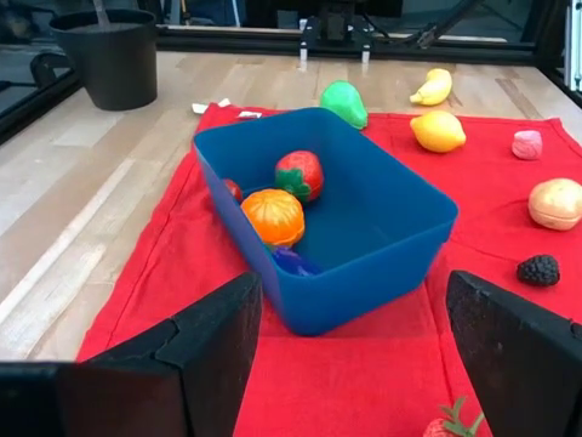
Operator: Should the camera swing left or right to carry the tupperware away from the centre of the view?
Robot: left
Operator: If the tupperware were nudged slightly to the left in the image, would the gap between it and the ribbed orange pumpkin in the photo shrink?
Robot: yes
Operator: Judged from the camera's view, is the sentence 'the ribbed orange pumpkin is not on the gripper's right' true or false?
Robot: true
